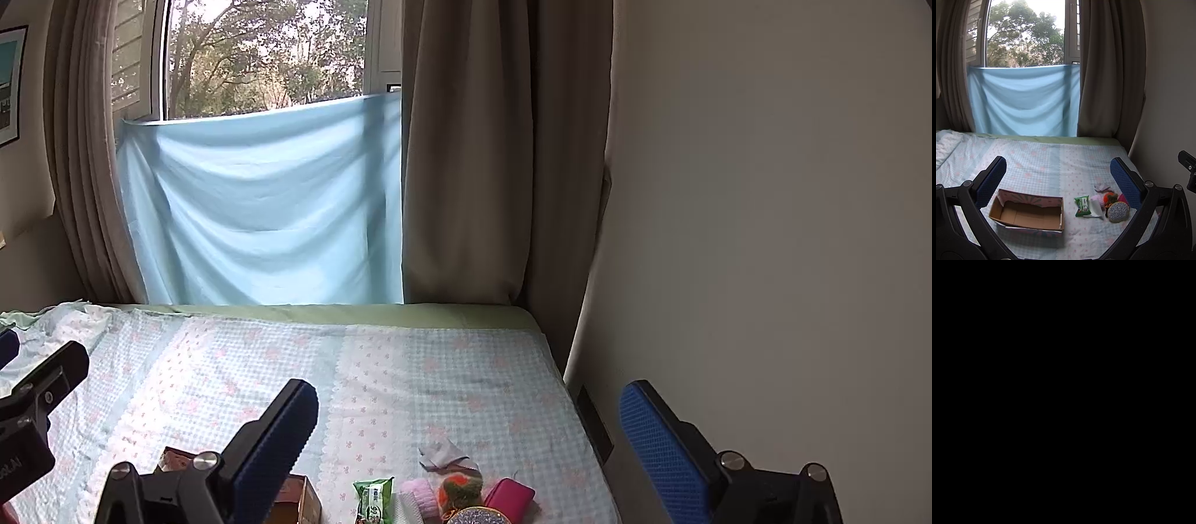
farther from lens, point column 1119, row 131 or the bed at column 1039, row 158:
point column 1119, row 131
farther from lens, point column 1061, row 34 or point column 1162, row 122:
point column 1061, row 34
farther from lens, point column 1146, row 38 or point column 990, row 63:
point column 990, row 63
farther from lens, point column 1057, row 86 or point column 1048, row 148:
point column 1057, row 86
point column 1119, row 131 ↔ the bed at column 1039, row 158 distance:
0.753 meters
point-to-point distance point column 990, row 63–point column 1048, row 148:
1.068 meters
